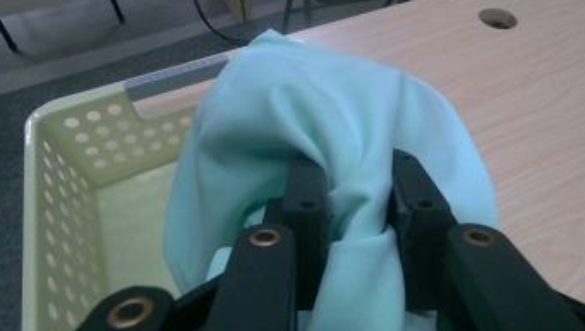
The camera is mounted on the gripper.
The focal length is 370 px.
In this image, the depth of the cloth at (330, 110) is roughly 101 mm.
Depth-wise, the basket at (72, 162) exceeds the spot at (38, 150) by 45 mm.
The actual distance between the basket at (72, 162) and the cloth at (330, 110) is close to 266 mm.
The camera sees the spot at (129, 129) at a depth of 303 mm.
